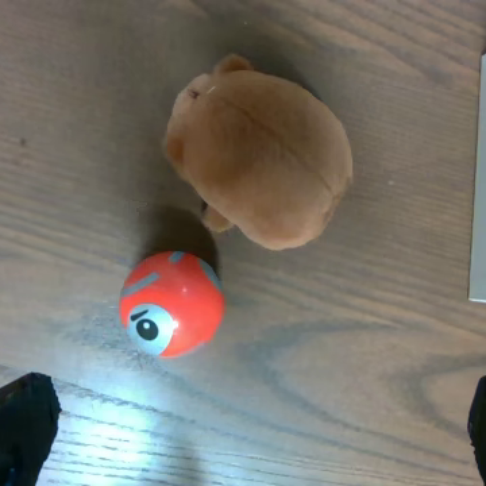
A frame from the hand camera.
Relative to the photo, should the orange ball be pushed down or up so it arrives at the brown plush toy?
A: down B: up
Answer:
B: up
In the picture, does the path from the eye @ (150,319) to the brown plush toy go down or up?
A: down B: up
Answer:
B: up
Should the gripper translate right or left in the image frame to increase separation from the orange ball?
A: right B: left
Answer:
A: right
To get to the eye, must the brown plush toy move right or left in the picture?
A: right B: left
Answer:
B: left
